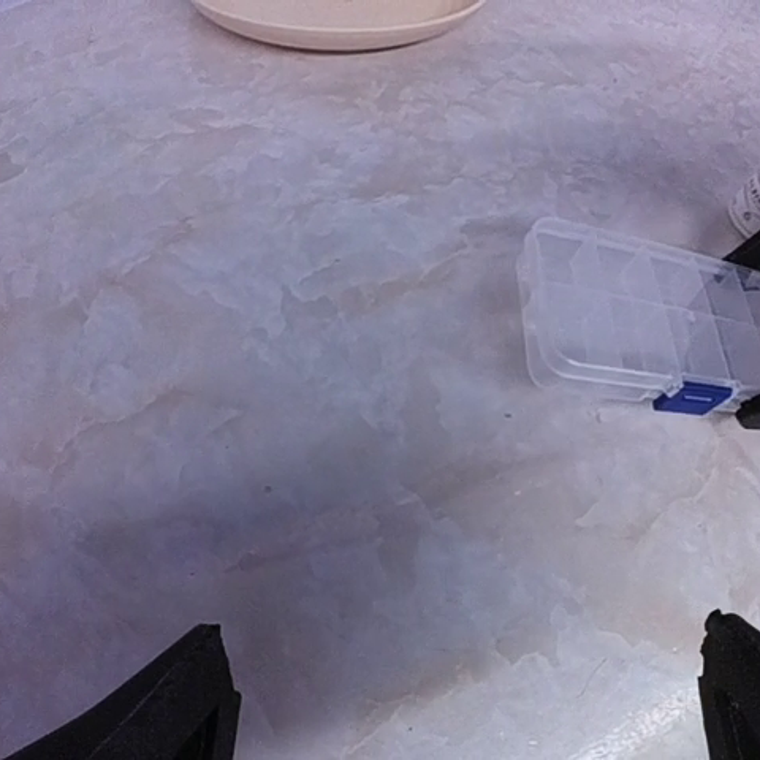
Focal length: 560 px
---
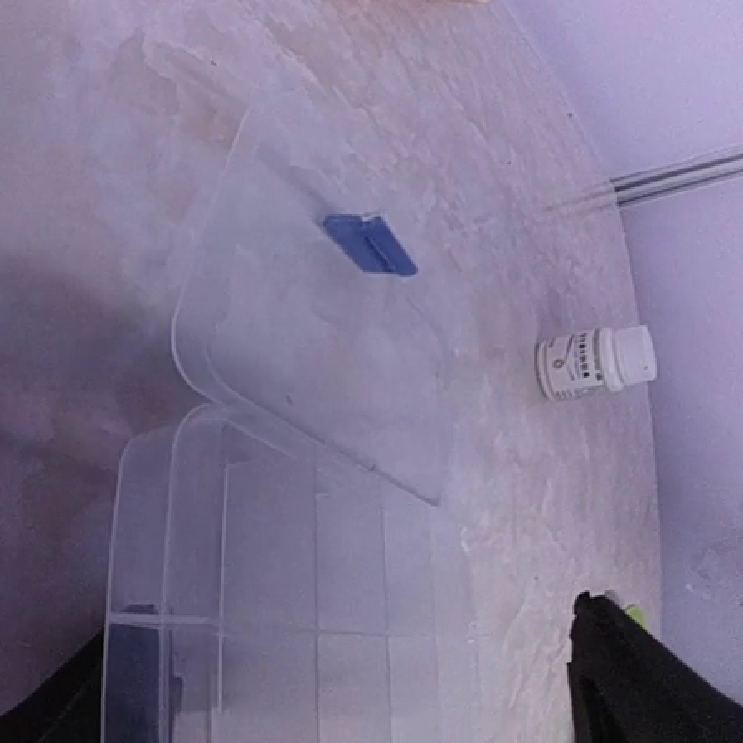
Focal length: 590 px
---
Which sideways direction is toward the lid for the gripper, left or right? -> Right
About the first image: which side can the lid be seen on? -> Right
